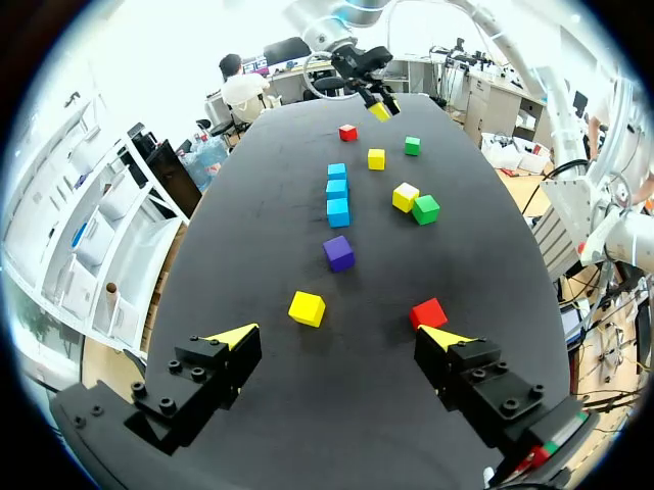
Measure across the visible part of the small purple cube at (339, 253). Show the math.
Real size ≈ 4.1 cm
Endpoints: (334, 239), (345, 268)
Size in pixels = √((345 - 334)² + (268 - 239)²) = 31 px
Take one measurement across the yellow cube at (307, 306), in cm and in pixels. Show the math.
Real size ≈ 3.5 cm
Endpoints: (302, 323), (312, 294)
Size in pixels = √((312 - 302)² + (323 - 294)²) = 31 px
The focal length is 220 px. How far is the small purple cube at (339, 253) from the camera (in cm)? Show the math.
Depth = focal length × real size / size in pixels = 220 × 4.1 / 31 = 29.1 cm
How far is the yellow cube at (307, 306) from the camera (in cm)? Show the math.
Depth = focal length × real size / size in pixels = 220 × 3.5 / 31 = 24.8 cm
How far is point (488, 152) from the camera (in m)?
1.414
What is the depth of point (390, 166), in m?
0.395
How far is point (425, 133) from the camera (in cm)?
46.5
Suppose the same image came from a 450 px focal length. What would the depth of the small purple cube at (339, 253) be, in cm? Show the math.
Depth = focal length × real size / size in pixels = 450 × 4.1 / 31 = 59.5 cm
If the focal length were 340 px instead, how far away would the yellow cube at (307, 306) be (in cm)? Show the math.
Depth = focal length × real size / size in pixels = 340 × 3.5 / 31 = 38.4 cm
